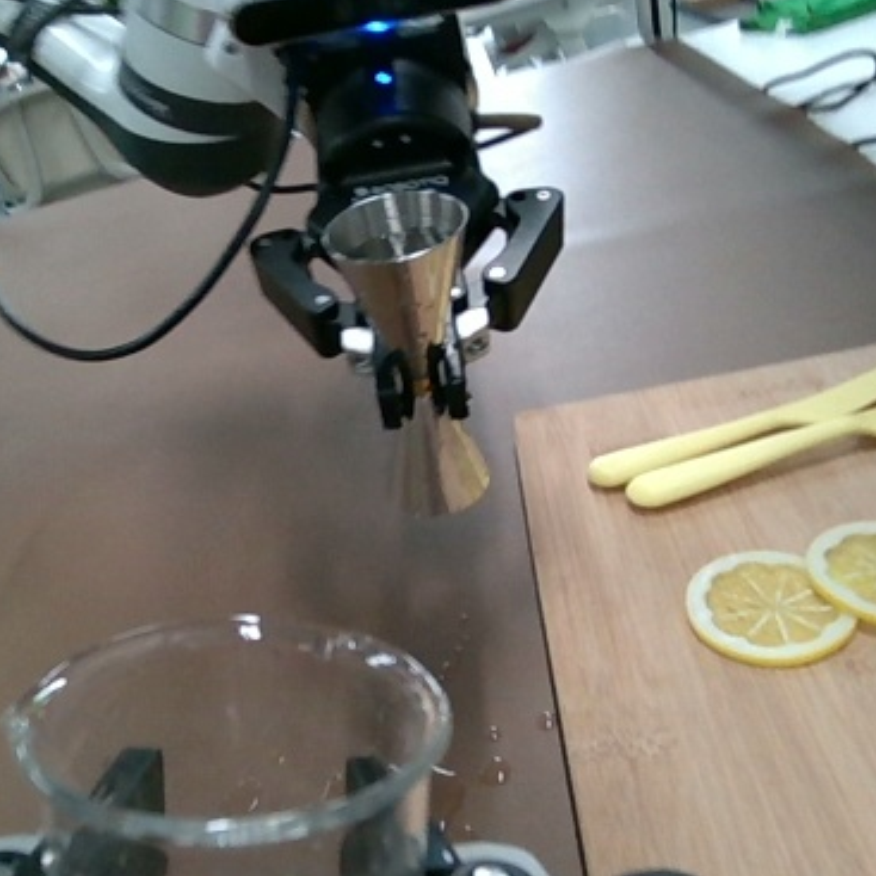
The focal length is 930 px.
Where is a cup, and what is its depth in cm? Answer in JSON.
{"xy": [230, 769], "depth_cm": 14.7}
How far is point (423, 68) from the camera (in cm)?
32.9
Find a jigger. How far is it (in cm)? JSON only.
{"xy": [395, 244], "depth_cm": 31.2}
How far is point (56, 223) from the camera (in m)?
1.403
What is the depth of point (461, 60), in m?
0.336
